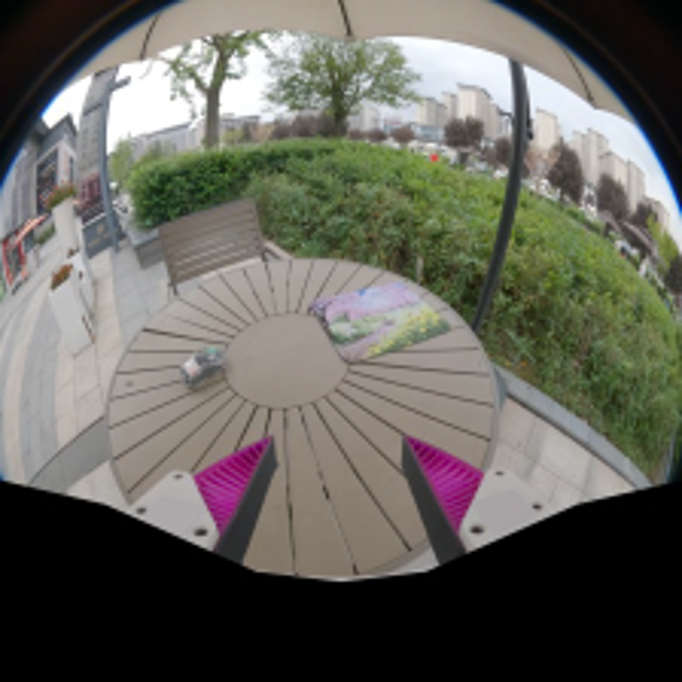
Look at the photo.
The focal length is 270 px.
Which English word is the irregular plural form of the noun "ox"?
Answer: The irregular plural form of "ox" is "oxen".
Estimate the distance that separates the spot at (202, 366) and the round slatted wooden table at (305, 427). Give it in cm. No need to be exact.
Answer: Somewhere around 22 cm.
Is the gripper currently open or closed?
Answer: It is open.
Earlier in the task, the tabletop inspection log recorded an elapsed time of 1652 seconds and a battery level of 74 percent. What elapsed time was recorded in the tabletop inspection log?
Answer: The recorded elapsed time was 1652 seconds.
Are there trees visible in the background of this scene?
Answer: Yes, there are.
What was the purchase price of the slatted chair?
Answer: The photo cannot tell.
